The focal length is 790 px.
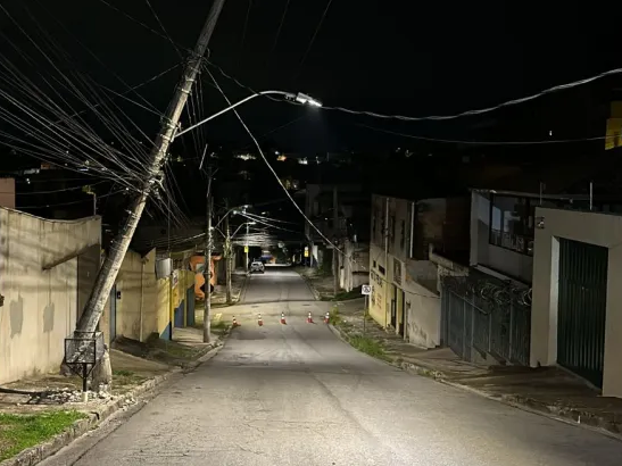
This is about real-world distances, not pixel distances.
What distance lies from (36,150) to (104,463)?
1066 centimetres

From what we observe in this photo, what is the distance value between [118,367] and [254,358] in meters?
11.3

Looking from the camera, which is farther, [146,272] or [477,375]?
[146,272]

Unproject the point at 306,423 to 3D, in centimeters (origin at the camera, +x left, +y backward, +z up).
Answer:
(7, -1081, -259)

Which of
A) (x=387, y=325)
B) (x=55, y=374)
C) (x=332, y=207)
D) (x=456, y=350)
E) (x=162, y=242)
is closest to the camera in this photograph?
(x=55, y=374)

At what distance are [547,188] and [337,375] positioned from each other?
17288 mm

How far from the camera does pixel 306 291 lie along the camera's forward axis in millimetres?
70856

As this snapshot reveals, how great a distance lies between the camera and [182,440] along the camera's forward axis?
9.13m

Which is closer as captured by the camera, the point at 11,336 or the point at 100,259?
the point at 11,336

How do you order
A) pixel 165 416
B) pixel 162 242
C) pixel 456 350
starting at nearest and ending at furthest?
pixel 165 416, pixel 456 350, pixel 162 242

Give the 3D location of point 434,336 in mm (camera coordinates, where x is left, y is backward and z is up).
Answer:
(-5014, -33170, -4266)

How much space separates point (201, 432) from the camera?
975 centimetres

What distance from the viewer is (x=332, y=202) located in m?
76.1

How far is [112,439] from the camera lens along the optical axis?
929 centimetres

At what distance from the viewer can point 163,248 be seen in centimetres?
3503

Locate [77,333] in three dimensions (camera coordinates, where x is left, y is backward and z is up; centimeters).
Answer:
(385, -1269, -167)

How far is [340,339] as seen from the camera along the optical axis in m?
41.8

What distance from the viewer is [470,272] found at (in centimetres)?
2742

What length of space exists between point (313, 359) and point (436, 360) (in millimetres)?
4630

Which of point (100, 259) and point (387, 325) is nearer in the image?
point (100, 259)

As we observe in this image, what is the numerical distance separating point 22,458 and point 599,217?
1069cm

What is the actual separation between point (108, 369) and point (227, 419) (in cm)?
335

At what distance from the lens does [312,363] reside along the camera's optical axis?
27.3 m
